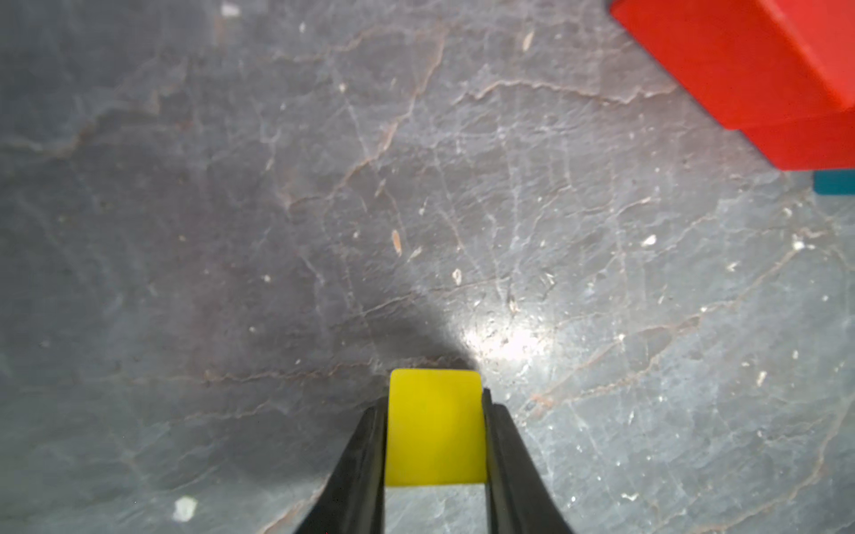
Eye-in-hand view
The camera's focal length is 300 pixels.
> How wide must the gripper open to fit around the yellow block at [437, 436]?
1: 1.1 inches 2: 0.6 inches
1
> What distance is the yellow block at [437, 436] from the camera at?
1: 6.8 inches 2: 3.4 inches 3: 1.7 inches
2
